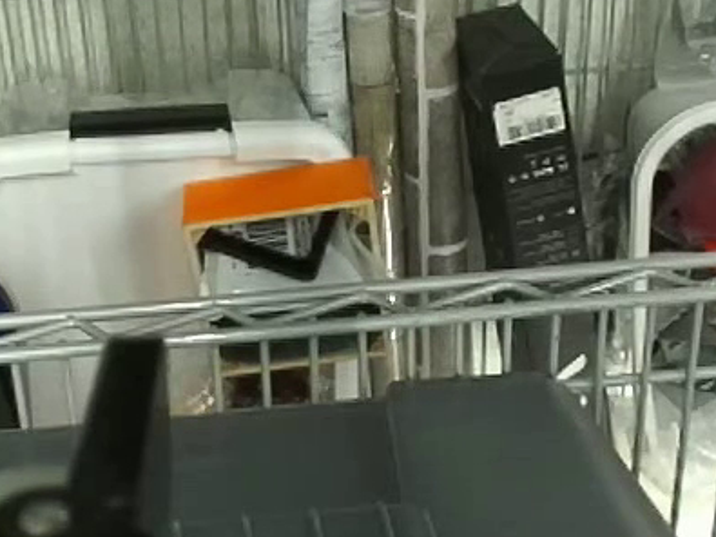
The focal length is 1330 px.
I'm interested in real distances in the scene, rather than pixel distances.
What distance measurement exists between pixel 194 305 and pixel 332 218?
383 mm

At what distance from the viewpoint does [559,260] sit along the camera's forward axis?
1.10 meters

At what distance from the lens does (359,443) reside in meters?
0.52

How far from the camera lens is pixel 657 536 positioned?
1.526ft

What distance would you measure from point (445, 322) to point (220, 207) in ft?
1.36

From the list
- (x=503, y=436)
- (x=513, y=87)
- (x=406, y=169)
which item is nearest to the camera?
(x=503, y=436)

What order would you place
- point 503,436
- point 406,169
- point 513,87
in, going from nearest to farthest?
point 503,436 → point 513,87 → point 406,169

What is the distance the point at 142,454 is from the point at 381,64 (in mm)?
977

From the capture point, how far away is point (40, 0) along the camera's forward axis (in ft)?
3.60

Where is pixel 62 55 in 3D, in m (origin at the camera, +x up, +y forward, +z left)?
(0.183, 1.124, 0.253)

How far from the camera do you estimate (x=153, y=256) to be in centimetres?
95.7

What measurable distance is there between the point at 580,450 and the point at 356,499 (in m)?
0.09

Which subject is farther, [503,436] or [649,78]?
[649,78]

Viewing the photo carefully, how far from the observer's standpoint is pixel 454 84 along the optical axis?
1.07 m

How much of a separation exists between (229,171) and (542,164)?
0.26 metres

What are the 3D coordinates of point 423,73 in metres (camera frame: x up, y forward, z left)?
(0.156, 1.063, -0.051)

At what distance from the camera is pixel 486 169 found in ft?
3.48

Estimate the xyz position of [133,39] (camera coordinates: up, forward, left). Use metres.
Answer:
(0.196, 1.125, 0.193)

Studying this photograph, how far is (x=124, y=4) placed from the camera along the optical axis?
1110 mm

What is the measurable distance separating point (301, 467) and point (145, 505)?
37.8 centimetres

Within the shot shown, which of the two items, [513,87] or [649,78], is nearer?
[513,87]

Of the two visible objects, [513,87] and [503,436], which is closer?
[503,436]

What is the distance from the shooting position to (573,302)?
53.9 centimetres
